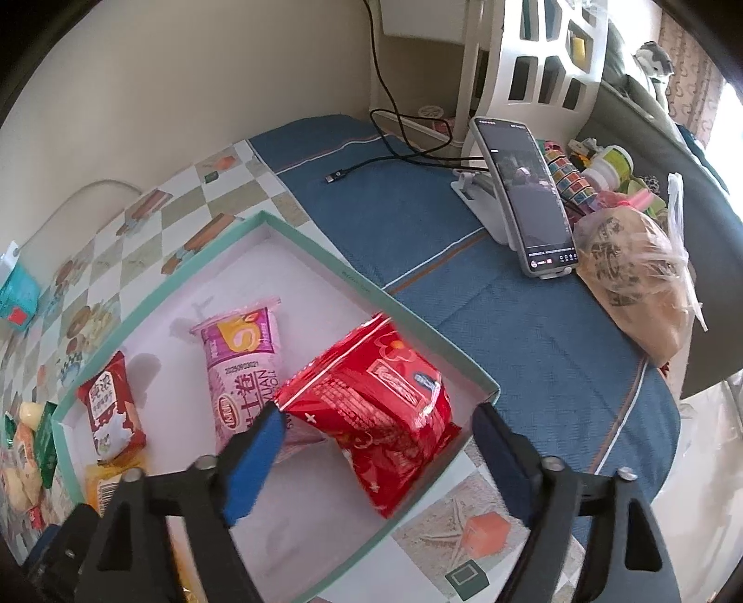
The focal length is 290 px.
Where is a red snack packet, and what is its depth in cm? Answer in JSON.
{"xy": [370, 390], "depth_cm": 12.9}
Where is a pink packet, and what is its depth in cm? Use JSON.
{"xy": [241, 340], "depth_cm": 14.9}
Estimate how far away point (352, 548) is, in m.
0.13
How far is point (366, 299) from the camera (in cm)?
19.2
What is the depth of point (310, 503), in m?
0.14
